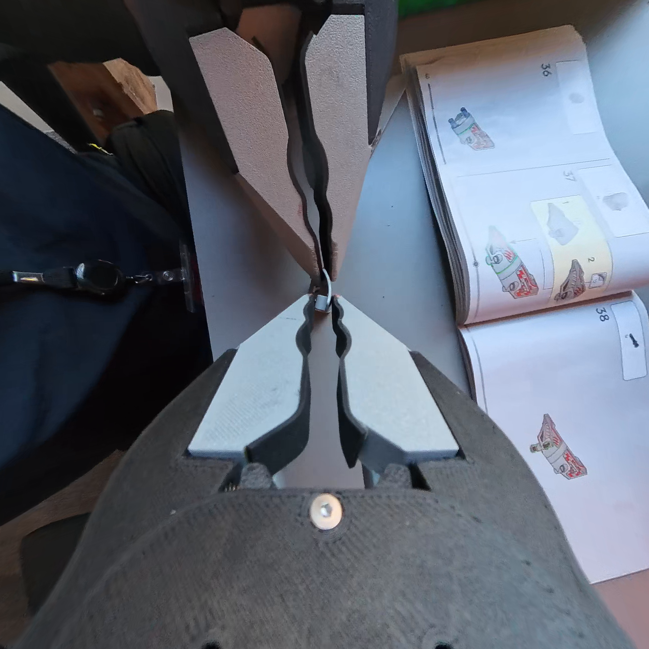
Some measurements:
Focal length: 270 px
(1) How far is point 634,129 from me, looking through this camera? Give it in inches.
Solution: Point 634,129 sits about 7.7 inches away.
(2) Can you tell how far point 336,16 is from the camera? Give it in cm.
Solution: Close to 9.7 centimeters.
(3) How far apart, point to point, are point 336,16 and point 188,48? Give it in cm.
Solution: Around 5.3 centimeters.
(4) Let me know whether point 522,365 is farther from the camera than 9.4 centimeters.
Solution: yes
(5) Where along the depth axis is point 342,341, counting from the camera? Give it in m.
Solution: Estimated at 0.110 meters.
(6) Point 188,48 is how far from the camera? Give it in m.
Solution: Somewhere near 0.091 meters.
